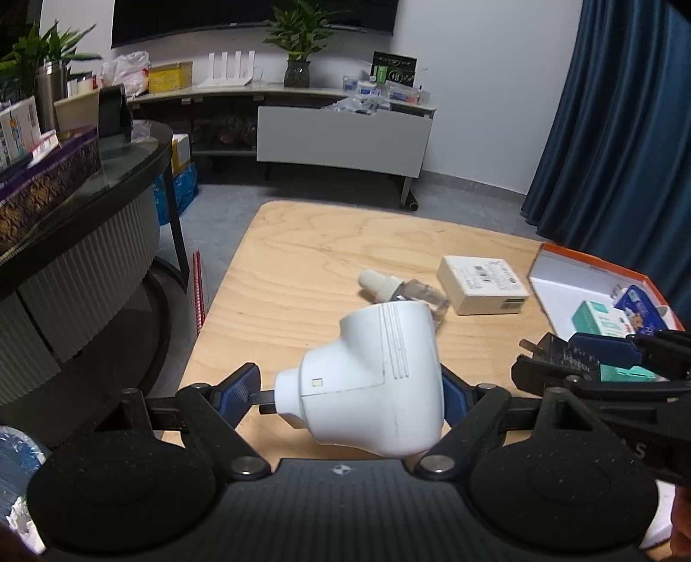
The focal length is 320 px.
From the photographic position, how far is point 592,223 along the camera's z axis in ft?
3.545

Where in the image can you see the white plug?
(372, 381)

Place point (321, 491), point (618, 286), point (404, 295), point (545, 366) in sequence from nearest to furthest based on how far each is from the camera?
point (321, 491)
point (545, 366)
point (404, 295)
point (618, 286)

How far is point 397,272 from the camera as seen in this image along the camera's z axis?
315 mm

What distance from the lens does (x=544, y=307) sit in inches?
11.88

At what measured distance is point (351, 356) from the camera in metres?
0.113

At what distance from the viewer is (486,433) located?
71 mm

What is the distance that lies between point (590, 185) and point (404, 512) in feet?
4.964

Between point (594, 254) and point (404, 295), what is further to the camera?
point (594, 254)

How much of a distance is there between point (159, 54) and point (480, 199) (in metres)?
1.857

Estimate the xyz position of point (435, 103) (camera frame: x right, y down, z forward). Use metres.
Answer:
(0.443, -0.931, 1.321)

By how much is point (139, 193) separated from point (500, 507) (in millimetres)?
440

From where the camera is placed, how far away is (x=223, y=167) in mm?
1387

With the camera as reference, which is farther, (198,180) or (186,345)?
(198,180)

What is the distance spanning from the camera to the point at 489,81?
47.36 inches

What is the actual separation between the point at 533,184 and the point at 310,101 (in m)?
1.186

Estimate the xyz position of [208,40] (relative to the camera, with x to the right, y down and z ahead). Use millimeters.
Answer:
(-630, -1179, 1048)

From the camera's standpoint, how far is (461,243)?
14.97 inches
